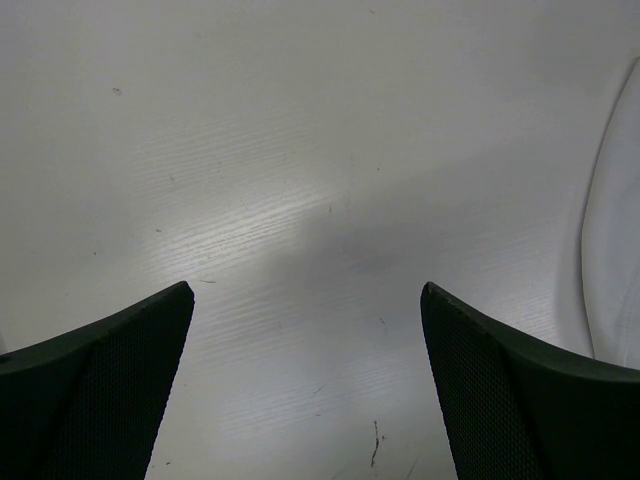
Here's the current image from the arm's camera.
In this picture, how far from the camera is pixel 215,365? Use a full sentence.

Seen from the camera, pixel 215,365 lies at a depth of 32.2 centimetres.

Depth to pixel 468,99, please. Use a full sentence.

Pixel 468,99 has a depth from the camera of 31.9 centimetres.

Need depth of pixel 68,134 from the camera. Use a full sentence.

The image puts pixel 68,134 at a depth of 31.1 centimetres.

What is the range offset of pixel 173,432 behind pixel 27,451? Use a full sentence.

The extra depth of pixel 173,432 over pixel 27,451 is 25.6 centimetres.

how far away is pixel 247,82 from the camera in this shot
Use a full sentence.

Measured from the camera, pixel 247,82 is 31.3 centimetres away.

